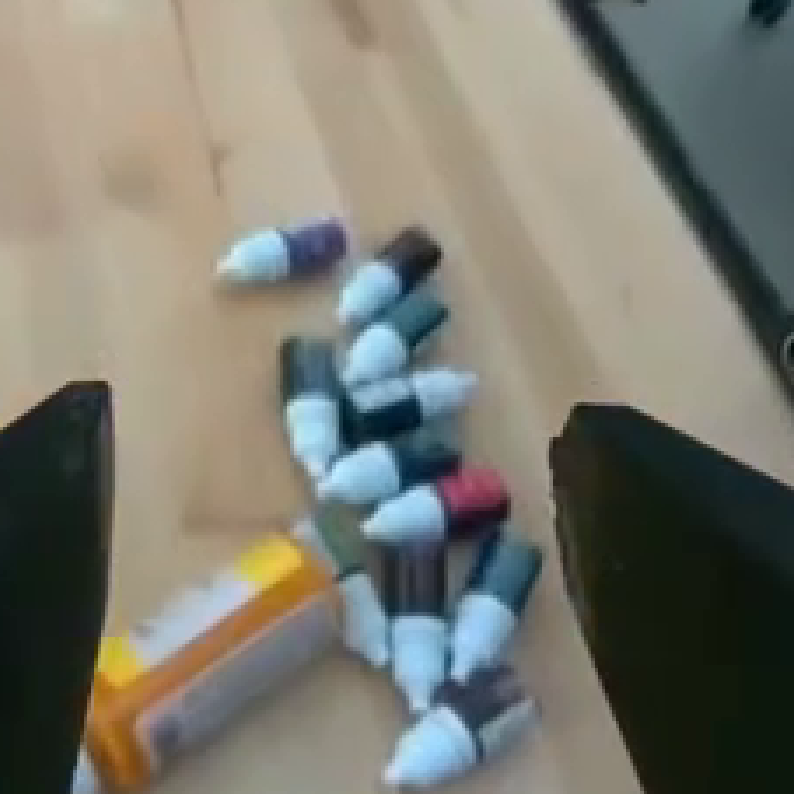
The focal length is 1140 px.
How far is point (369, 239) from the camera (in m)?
0.434
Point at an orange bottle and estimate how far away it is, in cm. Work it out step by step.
Location: (239, 634)
Edges: (148, 619), (226, 726)
Size in pixels = √((226 - 148)² + (726 - 619)²) = 132 px
True size ≈ 3.6 cm
Distance = focal length · true size / size in pixels = 1140 · 3.6 / 132 = 31.1 cm
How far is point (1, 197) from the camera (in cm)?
42.4
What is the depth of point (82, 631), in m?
0.093
